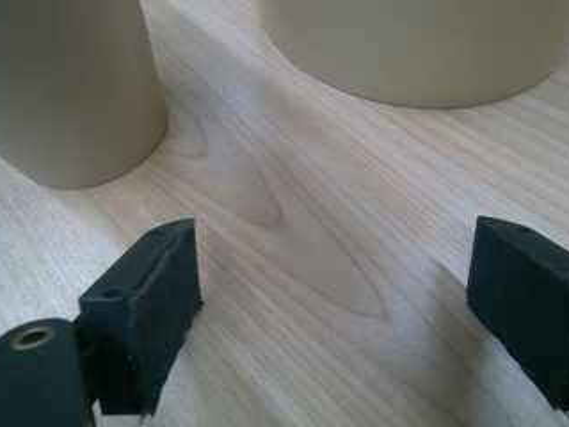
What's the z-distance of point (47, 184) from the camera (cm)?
12.3 cm
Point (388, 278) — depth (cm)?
10.5 cm
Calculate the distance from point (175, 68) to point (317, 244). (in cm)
9.2 cm
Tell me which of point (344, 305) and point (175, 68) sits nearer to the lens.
Point (344, 305)
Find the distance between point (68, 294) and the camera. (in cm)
10.7 cm
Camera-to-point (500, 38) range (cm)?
11.4 cm
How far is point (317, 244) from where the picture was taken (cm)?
11.1 cm
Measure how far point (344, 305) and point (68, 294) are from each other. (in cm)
7.5 cm
